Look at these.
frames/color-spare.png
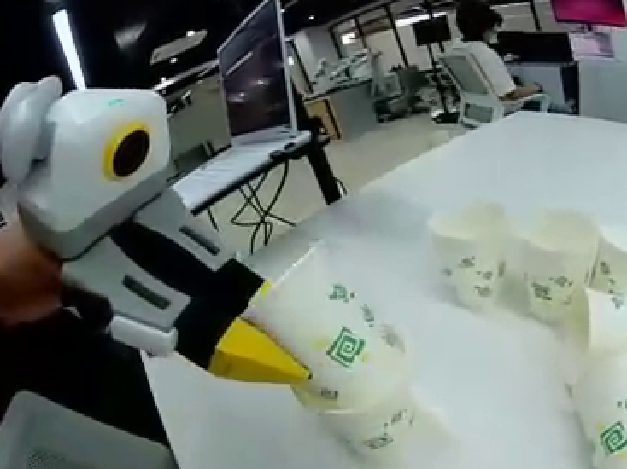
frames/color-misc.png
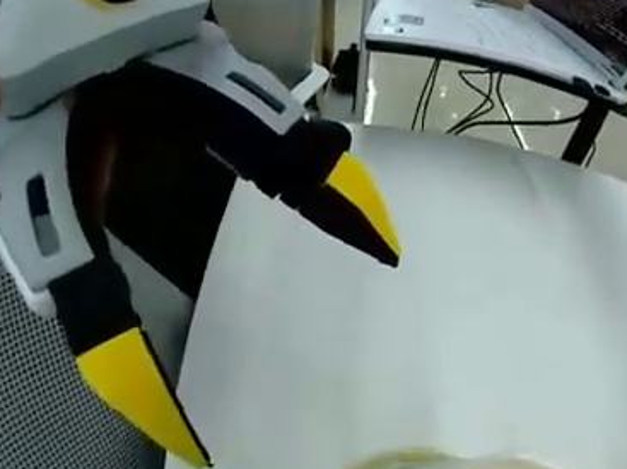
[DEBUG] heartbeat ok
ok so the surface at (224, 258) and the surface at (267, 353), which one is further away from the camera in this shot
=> surface at (224, 258)
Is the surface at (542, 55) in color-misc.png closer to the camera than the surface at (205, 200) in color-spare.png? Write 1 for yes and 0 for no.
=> 1
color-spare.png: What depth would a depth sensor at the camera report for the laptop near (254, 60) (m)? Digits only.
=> 0.572
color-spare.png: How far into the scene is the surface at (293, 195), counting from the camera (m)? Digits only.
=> 3.383
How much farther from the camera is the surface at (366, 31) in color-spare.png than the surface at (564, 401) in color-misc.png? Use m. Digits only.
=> 4.959
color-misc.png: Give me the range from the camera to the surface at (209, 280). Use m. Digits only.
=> 0.285
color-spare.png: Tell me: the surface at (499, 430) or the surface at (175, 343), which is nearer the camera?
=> surface at (175, 343)
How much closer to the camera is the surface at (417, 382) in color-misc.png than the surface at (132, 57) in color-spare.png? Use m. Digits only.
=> 3.958
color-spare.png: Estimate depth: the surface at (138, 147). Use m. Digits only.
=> 0.149
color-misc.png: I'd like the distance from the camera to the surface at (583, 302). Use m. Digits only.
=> 0.260
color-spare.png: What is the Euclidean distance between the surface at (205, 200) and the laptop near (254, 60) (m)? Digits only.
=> 0.275
